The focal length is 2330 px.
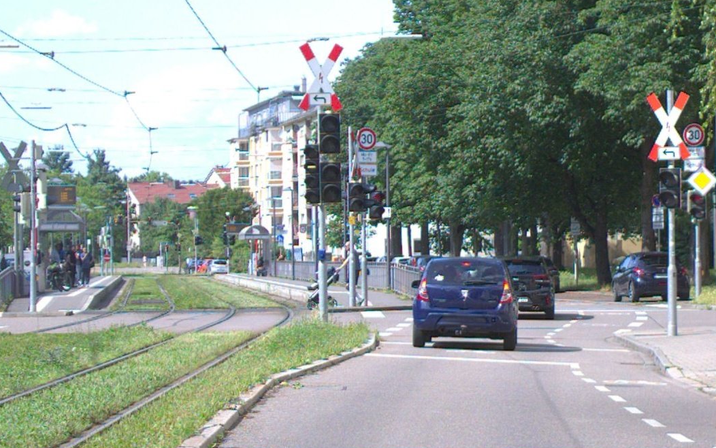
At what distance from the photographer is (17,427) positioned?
1985 centimetres

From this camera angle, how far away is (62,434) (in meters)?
18.7

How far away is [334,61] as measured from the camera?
1683 inches

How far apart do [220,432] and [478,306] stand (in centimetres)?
1951

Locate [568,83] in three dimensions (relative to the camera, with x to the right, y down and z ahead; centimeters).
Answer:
(649, -430, 7174)

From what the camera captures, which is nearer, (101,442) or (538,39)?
(101,442)

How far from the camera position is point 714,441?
19395 mm

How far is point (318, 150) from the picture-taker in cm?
4223

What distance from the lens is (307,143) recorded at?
141ft

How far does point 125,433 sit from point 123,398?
4873 millimetres

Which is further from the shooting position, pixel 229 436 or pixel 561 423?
pixel 561 423

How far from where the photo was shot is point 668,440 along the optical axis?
62.7 ft

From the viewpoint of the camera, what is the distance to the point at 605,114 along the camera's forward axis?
74491 millimetres

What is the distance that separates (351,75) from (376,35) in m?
0.88

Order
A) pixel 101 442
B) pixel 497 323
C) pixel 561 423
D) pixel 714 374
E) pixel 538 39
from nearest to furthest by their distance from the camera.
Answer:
pixel 101 442 → pixel 561 423 → pixel 714 374 → pixel 497 323 → pixel 538 39

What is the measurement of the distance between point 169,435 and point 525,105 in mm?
58019

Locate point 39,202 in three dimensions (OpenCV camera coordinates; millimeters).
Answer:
(-9547, -632, 70192)

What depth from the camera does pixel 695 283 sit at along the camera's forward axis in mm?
66849

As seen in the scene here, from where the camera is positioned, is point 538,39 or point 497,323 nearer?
point 497,323

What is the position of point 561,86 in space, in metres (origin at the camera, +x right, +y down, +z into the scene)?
(6.49, -4.38, 74.58)

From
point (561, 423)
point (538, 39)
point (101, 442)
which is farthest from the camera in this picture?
point (538, 39)

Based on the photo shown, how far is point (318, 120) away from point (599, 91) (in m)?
33.7

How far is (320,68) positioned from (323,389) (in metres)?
17.9
